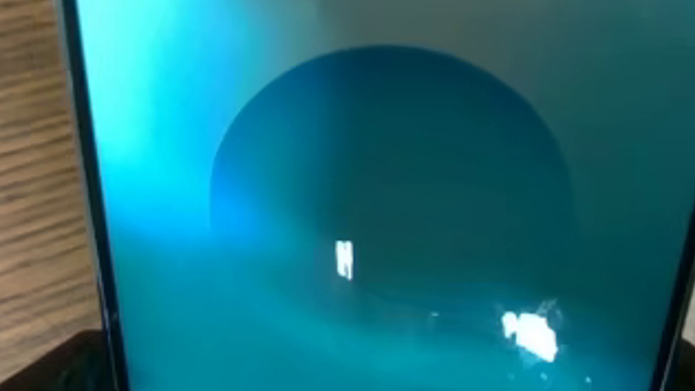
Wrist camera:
What's the distance from my viewpoint to point <559, 259>?
A: 0.040 m
B: 0.010 m
C: 0.082 m
D: 0.020 m
-> C
What's the distance from my viewpoint to point <376, 38>?
A: 0.034 m
B: 0.072 m
-> B
What's the distance from my viewpoint to point <574, 67>?
A: 0.015 m
B: 0.033 m
C: 0.007 m
D: 0.071 m
-> D
What's the distance from my viewpoint to point <431, 316>?
A: 0.129 m
B: 0.087 m
-> B
What's the distance from my viewpoint to point <334, 138>?
A: 0.238 m
B: 0.078 m
C: 0.136 m
-> B
